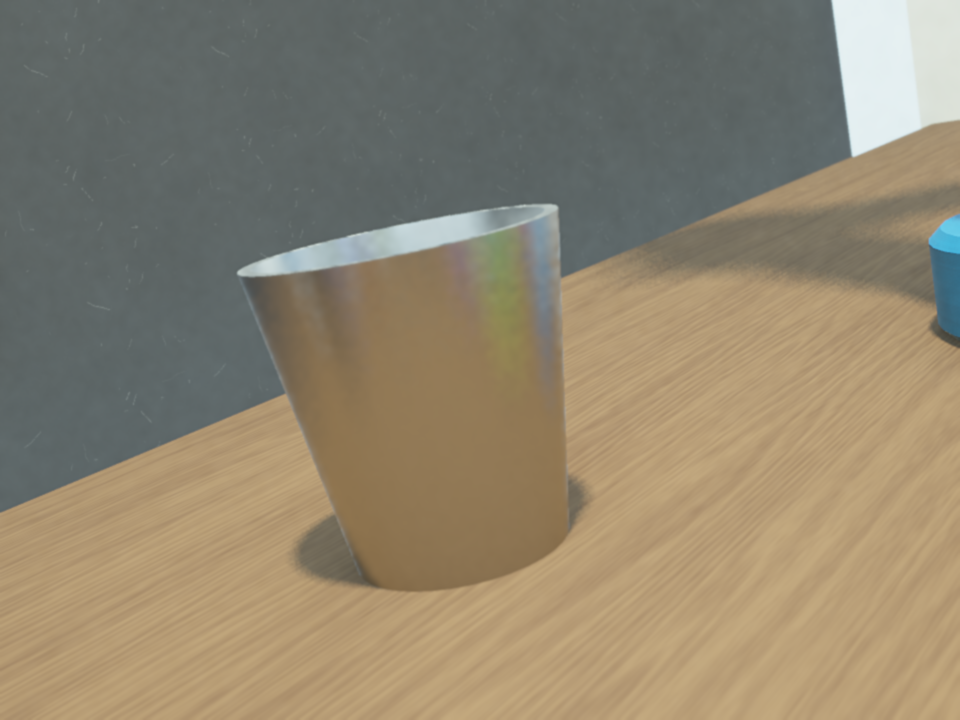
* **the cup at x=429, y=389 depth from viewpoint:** 0.240 m
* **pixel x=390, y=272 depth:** 0.231 m
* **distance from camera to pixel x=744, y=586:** 0.229 m
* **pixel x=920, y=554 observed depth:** 0.227 m
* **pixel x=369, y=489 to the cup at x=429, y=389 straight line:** 0.029 m
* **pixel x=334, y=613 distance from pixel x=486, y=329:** 0.072 m
